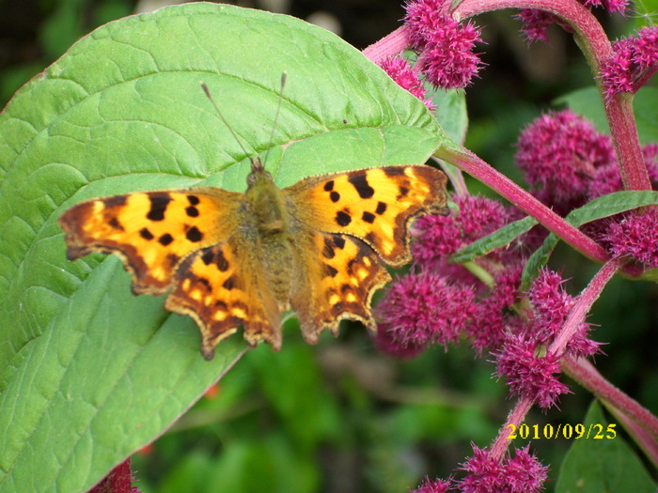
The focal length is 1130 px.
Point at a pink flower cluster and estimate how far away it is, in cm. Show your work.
Pixel: (563, 158)
Edges: (553, 112), (573, 207)
Span in the image = sqrt((573 - 553)^2 + (207 - 112)^2) = 97 px
Real span: about 1.4 cm
Depth = focal length * real span / span in the image = 1130 * 1.4 / 97 = 16.3 cm
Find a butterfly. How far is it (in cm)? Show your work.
Pixel: (262, 245)
Edges: (70, 259), (446, 211)
Span in the image = sqrt((446 - 70)^2 + (259 - 211)^2) = 379 px
Real span: about 4.6 cm
Depth = focal length * real span / span in the image = 1130 * 4.6 / 379 = 13.7 cm
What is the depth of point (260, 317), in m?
0.134
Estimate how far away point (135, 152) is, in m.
0.131
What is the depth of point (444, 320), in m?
0.152
